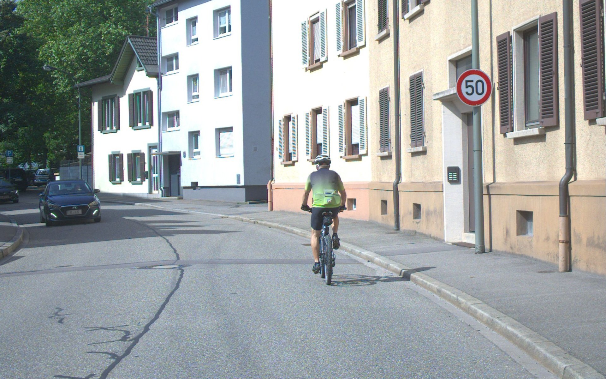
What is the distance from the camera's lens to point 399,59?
25338mm

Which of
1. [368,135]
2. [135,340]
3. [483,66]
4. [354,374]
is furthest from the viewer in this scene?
[368,135]

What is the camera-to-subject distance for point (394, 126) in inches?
1025

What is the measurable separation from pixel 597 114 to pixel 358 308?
386cm

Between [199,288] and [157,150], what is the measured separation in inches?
1780

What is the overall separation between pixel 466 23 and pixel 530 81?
336 cm

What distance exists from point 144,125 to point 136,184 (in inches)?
135

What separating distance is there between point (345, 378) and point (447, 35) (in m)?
13.7

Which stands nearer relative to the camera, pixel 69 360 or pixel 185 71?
pixel 69 360

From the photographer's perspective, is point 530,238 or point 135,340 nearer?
point 135,340

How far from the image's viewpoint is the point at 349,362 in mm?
8677

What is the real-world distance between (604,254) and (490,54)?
5686 mm

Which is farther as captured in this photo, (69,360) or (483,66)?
(483,66)

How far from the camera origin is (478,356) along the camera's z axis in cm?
899

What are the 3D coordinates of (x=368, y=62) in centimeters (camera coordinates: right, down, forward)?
(181, -328, 2904)

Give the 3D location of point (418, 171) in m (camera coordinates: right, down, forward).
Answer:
(2.56, -0.30, 23.49)

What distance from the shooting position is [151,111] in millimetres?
59925

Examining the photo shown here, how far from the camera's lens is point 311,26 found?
3414cm

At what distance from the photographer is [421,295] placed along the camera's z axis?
1362 centimetres

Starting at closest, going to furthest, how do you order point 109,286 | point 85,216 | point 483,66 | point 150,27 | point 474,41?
point 109,286 → point 474,41 → point 483,66 → point 85,216 → point 150,27

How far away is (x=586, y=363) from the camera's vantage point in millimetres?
8083

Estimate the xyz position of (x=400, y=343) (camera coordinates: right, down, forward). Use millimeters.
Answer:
(882, 1395, 9618)

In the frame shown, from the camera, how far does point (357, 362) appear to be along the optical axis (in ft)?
28.4
